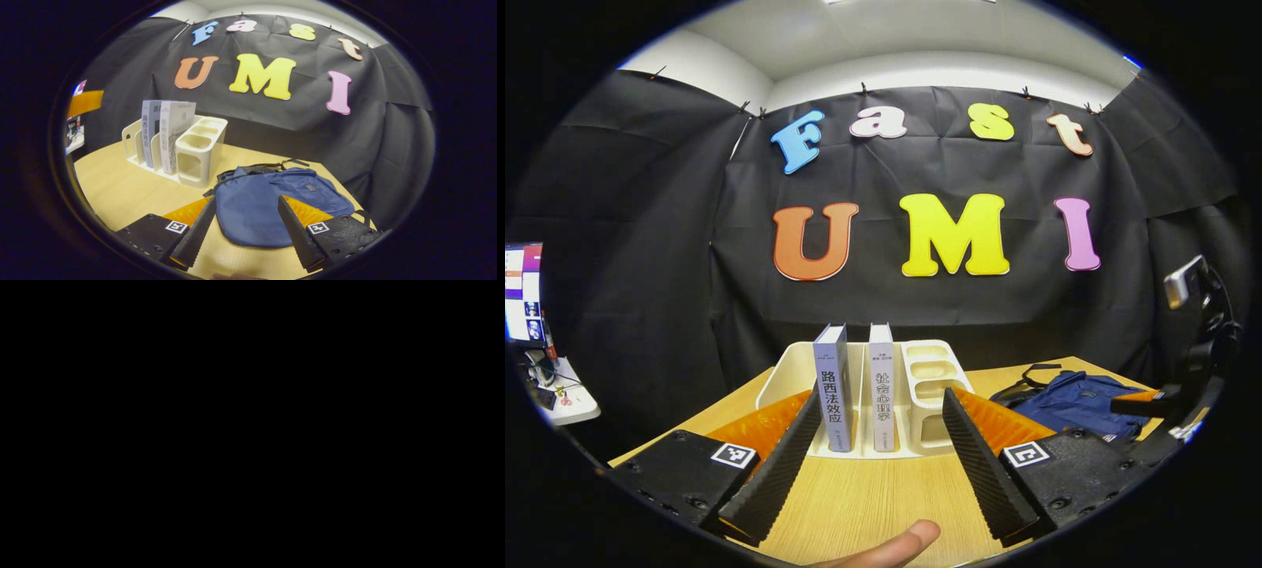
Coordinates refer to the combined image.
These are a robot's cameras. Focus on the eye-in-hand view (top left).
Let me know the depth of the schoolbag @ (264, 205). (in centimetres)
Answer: 27.8 centimetres
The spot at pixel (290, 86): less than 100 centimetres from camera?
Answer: yes
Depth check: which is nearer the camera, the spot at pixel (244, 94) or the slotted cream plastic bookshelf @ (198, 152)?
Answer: the slotted cream plastic bookshelf @ (198, 152)
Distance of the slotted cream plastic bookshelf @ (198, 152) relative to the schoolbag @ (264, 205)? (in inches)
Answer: 8.5 inches
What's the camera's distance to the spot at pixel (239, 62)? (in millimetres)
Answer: 619 millimetres
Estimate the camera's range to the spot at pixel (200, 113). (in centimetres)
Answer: 75.0 centimetres
